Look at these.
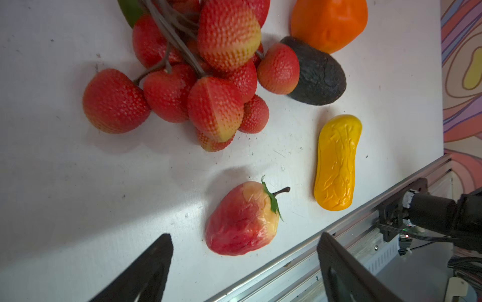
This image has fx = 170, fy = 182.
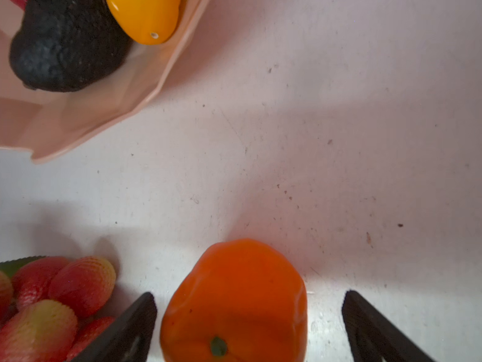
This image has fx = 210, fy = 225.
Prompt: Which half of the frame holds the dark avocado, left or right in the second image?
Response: left

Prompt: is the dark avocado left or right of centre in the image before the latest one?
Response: right

